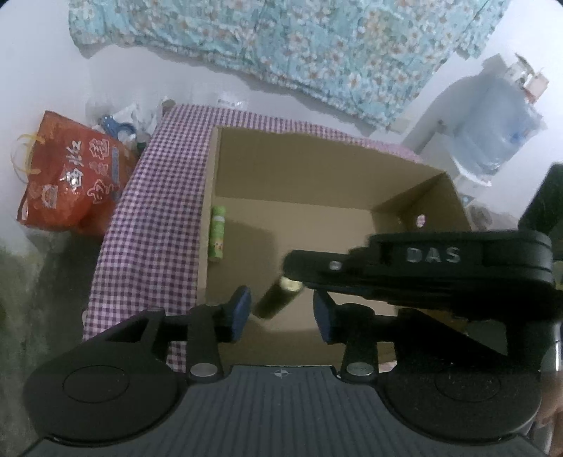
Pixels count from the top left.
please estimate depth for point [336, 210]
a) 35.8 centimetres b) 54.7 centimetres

a

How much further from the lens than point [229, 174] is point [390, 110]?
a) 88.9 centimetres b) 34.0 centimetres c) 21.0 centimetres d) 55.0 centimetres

d

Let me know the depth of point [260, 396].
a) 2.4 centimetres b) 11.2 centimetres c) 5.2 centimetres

c

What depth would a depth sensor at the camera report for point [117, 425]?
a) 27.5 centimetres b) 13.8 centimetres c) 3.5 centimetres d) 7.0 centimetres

c

